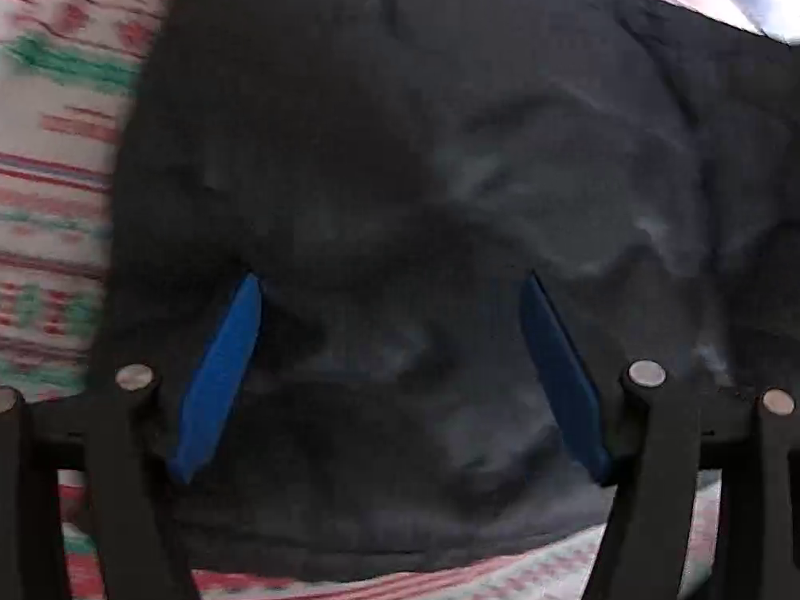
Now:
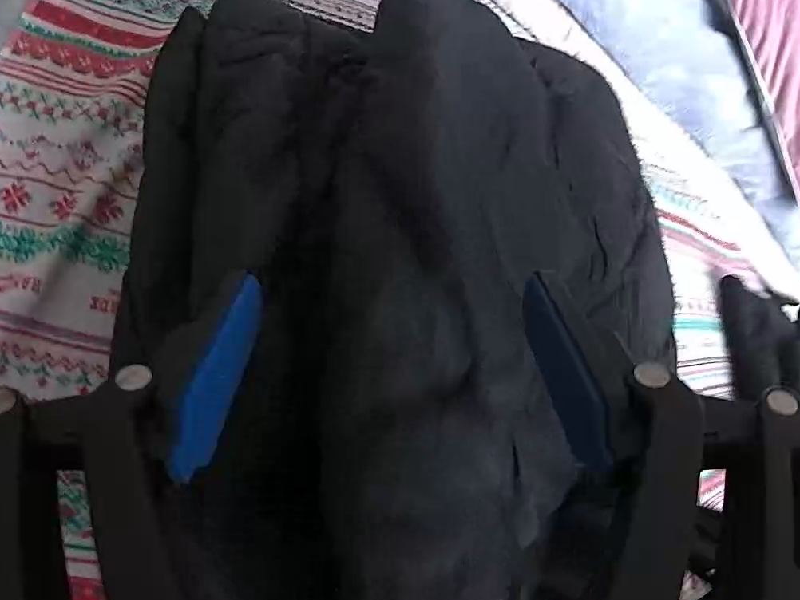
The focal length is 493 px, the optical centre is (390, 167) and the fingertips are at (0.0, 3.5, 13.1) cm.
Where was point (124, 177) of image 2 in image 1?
out of view
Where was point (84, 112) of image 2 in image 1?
out of view
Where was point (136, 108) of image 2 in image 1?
out of view
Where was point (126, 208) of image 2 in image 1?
[98, 18]
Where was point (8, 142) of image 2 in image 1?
out of view
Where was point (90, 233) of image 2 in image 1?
[50, 43]
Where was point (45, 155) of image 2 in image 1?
out of view
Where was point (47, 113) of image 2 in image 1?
out of view
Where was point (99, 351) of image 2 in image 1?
[44, 179]
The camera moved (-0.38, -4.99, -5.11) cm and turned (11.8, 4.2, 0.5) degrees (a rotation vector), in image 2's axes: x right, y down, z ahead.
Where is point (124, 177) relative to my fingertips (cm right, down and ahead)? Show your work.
Match in image 1: out of view, so can't triangulate
Depth ≈ 23.5 cm
Right of the camera ≈ -14.1 cm
Down from the camera ≈ 0.5 cm
Offset = (right, down, depth) - fingertips = (-14.1, 0.5, 23.5) - (0.0, 3.5, 13.1) = (-14.1, -3.0, 10.4) cm
If I closed now, would that point be between the fingertips? no
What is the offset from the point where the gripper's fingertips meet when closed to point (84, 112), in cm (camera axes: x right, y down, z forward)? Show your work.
Match in image 1: out of view, so can't triangulate
Depth ≈ 23.9 cm
Right of the camera ≈ -17.3 cm
Down from the camera ≈ -3.1 cm
Offset = (right, down, depth) - fingertips = (-17.3, -3.1, 23.9) - (0.0, 3.5, 13.1) = (-17.3, -6.6, 10.8) cm
If I closed now, would that point be between the fingertips? no
